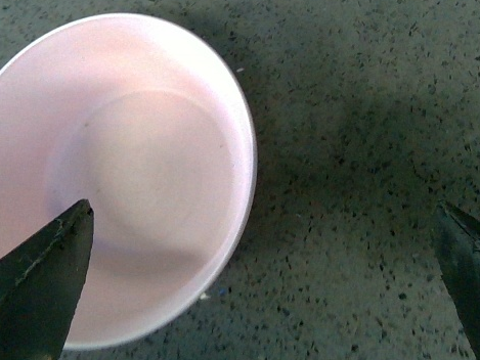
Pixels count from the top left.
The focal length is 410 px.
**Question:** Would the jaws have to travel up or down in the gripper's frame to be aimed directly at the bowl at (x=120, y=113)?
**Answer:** Go down.

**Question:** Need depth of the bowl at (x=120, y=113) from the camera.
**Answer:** I'd estimate 0.199 meters.

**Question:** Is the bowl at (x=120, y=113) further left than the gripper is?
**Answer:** yep

